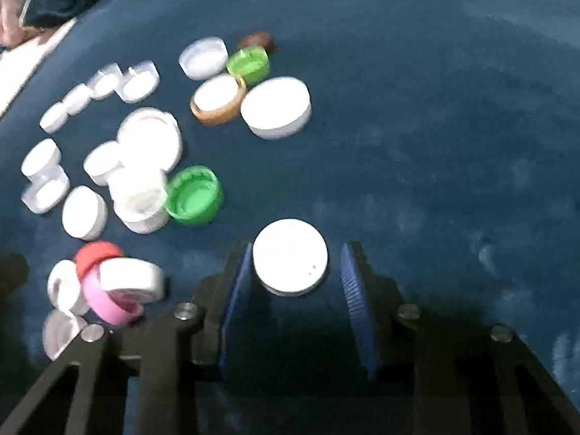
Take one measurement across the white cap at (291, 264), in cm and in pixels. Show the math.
Real span ≈ 3.2 cm
Endpoints: (287, 219), (294, 296)
Span in the image = √((294 − 287)² + (296 − 219)²) = 77 px
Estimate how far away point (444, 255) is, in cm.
11.9
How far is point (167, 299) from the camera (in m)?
0.131
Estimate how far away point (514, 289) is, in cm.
10.1
